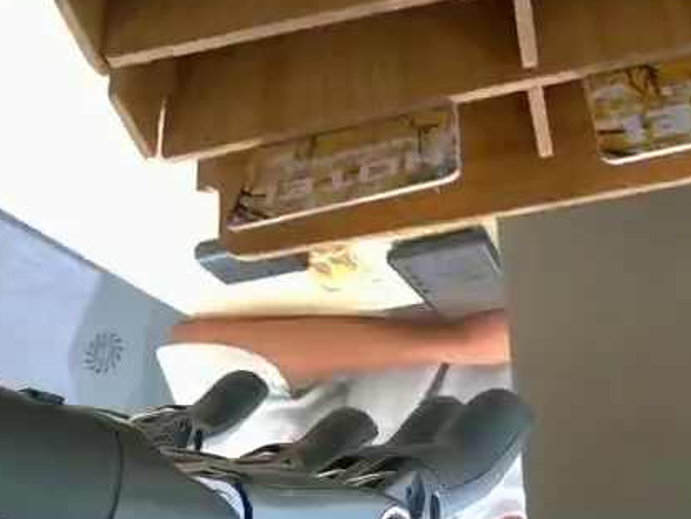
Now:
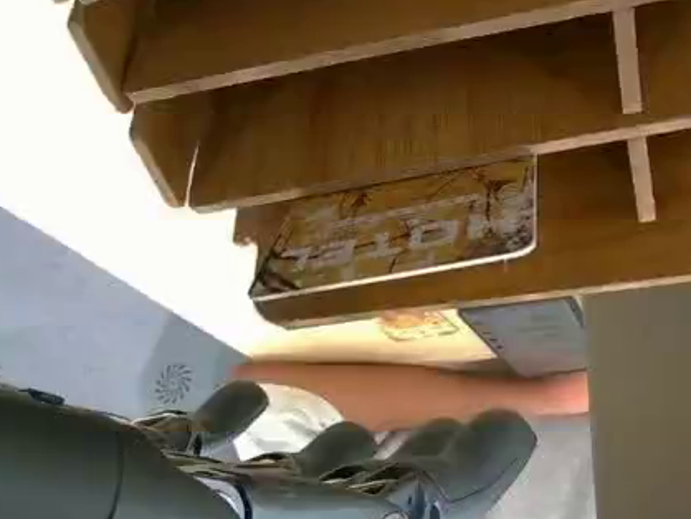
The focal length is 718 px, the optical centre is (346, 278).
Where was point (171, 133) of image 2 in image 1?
[142, 94]
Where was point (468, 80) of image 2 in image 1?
[398, 43]
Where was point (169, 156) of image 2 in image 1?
[141, 114]
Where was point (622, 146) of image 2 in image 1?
[523, 95]
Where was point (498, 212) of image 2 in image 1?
[428, 150]
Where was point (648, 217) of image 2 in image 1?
[546, 152]
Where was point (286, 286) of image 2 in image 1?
[260, 217]
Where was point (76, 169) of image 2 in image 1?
[18, 136]
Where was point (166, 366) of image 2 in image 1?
[96, 335]
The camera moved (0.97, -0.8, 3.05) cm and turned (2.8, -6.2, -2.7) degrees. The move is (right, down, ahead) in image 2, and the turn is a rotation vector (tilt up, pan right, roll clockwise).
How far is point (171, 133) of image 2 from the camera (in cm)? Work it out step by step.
In image 1: (142, 94)
Lens distortion: small
Without the rotation = (142, 94) rotated by (-2.8, 6.2, 2.7) degrees = (233, 128)
Shift in x = 233 - 171 = 62 px
Pixels from centre = 233 - 346 = -113 px
Depth = (focal length * move right - pixels from centre * move ahead) / shift = (718 * 0.97 - (-113) * 3.05) / 62 = (696.46 - (-344.65)) / 62 = 1041.11 / 62 = 16.8 cm
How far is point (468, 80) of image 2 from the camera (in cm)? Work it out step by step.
In image 1: (398, 43)
Lens distortion: small
Without the rotation = (398, 43) rotated by (-2.8, 6.2, 2.7) degrees = (486, 83)
Shift in x = 486 - 468 = 18 px
Pixels from centre = 486 - 346 = 140 px
Depth = (focal length * move right - pixels from centre * move ahead) / shift = (718 * 0.97 - 140 * 3.05) / 18 = (696.46 - 427) / 18 = 269.46 / 18 = 15.0 cm
